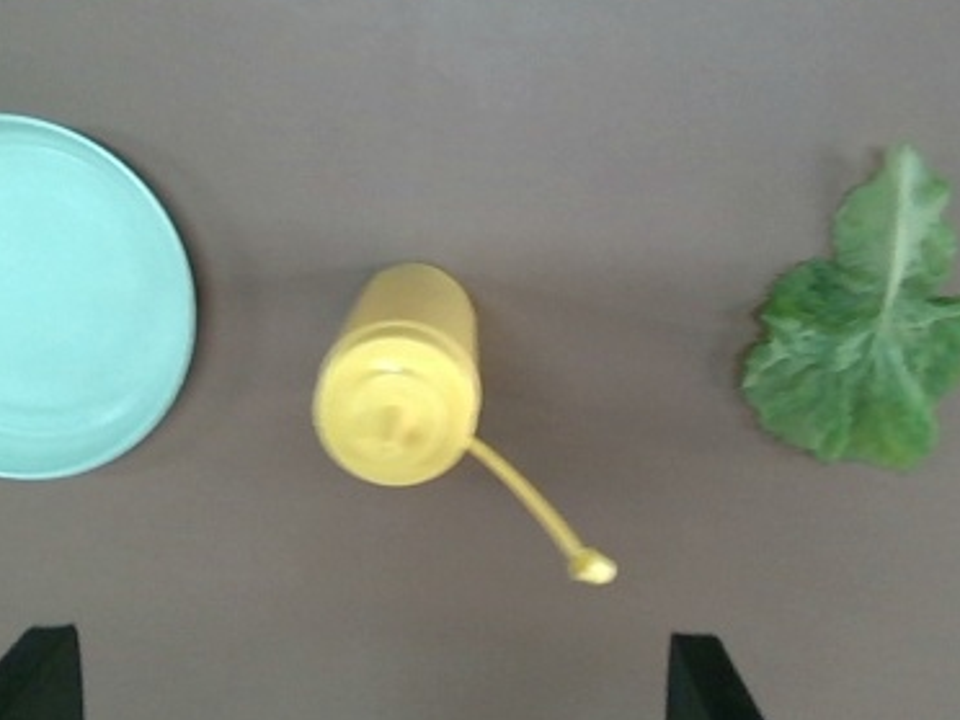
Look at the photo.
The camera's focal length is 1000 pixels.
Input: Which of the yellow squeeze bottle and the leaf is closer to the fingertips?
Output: yellow squeeze bottle
